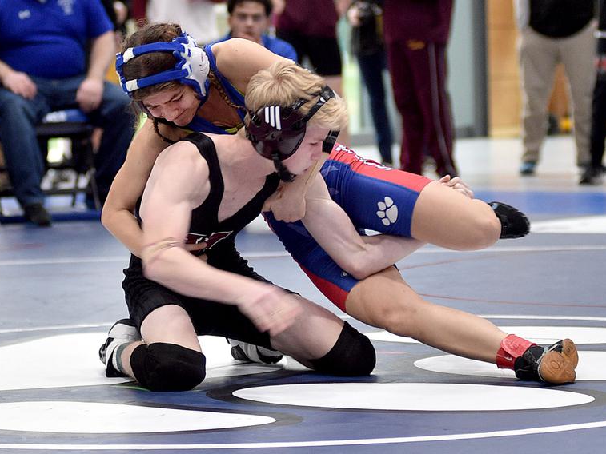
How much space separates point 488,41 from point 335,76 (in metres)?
15.3

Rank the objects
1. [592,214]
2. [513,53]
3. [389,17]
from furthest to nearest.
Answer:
[513,53], [389,17], [592,214]

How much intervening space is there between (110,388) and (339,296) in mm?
784

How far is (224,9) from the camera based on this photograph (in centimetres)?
2751

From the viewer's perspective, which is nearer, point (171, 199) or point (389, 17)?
point (171, 199)

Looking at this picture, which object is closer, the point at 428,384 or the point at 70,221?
the point at 428,384

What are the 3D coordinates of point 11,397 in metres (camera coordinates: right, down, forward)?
(-0.70, 0.41, 6.14)

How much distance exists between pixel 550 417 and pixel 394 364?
4.98 ft

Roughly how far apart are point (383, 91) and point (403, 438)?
16.8 m

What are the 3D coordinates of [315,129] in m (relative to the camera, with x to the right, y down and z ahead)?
(0.03, -0.23, 6.14)

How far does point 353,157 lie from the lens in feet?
23.8

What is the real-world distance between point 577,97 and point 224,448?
1398 centimetres

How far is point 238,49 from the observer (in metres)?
6.80

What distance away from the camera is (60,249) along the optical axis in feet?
41.0

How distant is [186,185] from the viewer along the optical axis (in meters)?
6.11

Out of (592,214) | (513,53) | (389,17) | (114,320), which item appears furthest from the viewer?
(513,53)

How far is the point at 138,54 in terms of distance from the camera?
20.8 ft

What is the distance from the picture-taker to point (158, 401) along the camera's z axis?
5.96m

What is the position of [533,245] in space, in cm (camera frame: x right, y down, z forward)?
(105, 9, 1170)

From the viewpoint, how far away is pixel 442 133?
687 inches

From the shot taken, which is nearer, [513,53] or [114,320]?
[114,320]

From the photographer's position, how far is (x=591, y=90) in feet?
60.6

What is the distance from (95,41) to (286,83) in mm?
9724
